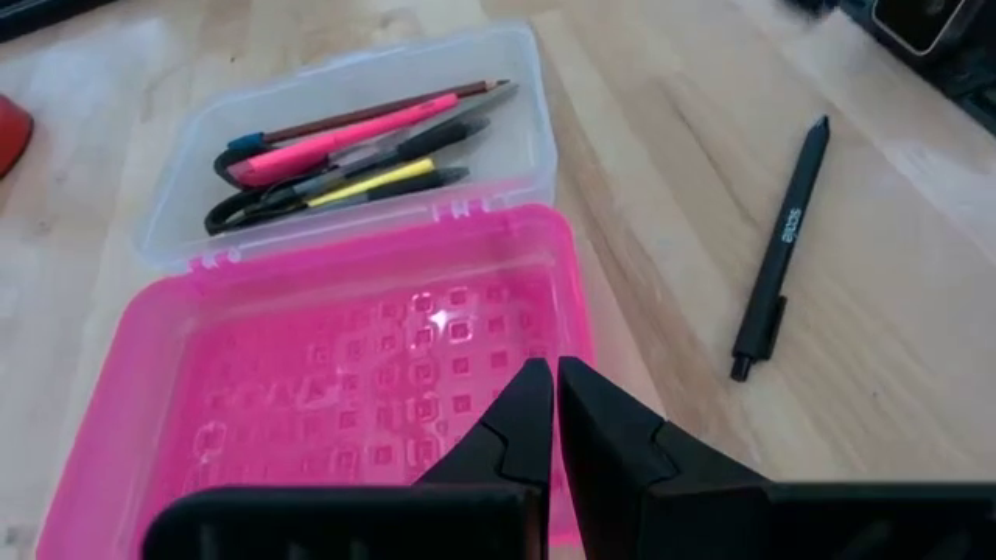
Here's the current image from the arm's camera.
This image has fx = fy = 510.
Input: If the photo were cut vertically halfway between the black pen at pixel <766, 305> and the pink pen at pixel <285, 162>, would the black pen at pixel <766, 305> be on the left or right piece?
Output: right
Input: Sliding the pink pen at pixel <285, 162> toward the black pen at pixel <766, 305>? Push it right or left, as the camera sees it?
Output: right
